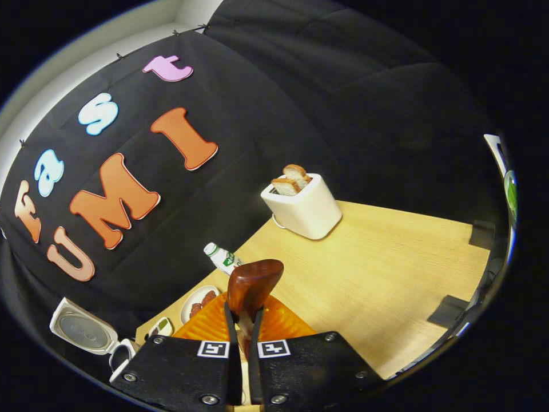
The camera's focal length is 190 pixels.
Depth to the wooden table at x=388, y=274, please.
A: 83 mm
B: 268 mm
C: 149 mm
D: 46 mm
Answer:
B
What's the range from the camera to the white toaster at x=302, y=206?
A: 399 mm
B: 873 mm
Answer:
A
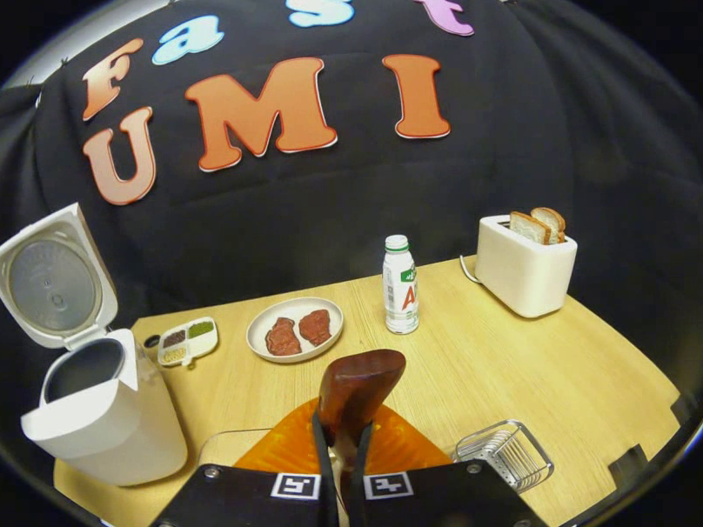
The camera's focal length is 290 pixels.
Depth to the table at x=545, y=374, please.
A: 217 mm
B: 307 mm
C: 435 mm
D: 616 mm
Answer:
B
What's the range from the camera to the wooden spoon at x=353, y=387?
A: 86 mm
B: 47 mm
Answer:
A
